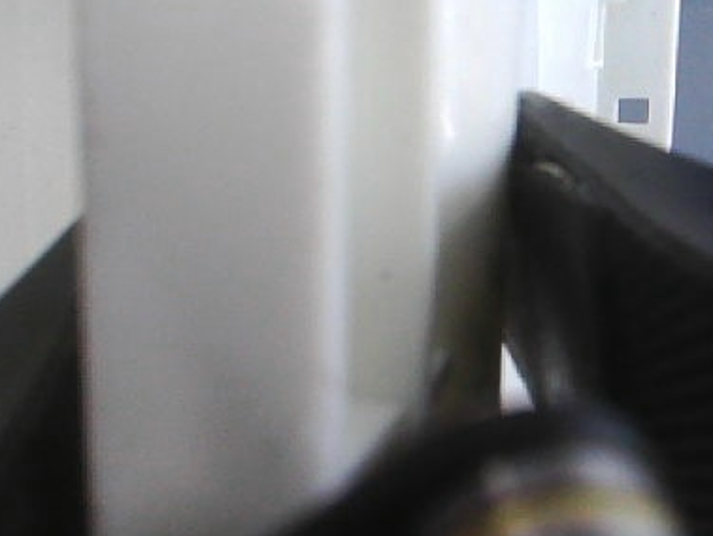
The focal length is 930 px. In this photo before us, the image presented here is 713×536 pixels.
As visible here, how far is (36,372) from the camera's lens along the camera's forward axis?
73mm

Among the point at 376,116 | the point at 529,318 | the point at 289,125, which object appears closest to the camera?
the point at 289,125

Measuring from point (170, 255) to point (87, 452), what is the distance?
17 mm

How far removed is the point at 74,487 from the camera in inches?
2.90

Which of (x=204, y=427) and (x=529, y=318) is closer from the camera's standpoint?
(x=204, y=427)

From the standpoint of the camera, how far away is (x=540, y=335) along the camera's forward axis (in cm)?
11.0

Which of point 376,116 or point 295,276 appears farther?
point 376,116

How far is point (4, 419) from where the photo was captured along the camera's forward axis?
68 millimetres

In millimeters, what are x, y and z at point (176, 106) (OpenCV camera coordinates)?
(-13, -12, 68)

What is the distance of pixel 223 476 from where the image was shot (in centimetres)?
6.9

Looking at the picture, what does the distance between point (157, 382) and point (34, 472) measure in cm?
1.0

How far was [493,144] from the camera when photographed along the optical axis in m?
0.111

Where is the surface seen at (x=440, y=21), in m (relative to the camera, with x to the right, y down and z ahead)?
(0.008, -0.025, 0.093)

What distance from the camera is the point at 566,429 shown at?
0.200 feet

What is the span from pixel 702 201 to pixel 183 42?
0.044 metres

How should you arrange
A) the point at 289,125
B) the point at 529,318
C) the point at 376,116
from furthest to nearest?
the point at 529,318 → the point at 376,116 → the point at 289,125

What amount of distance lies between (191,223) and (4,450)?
2.0 centimetres

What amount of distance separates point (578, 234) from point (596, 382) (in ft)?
0.048

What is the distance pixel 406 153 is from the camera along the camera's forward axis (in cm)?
9.2

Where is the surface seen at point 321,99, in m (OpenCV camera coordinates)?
(-0.003, -0.012, 0.068)

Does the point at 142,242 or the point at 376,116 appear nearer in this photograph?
the point at 142,242

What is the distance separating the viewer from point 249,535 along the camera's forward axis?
0.228 ft
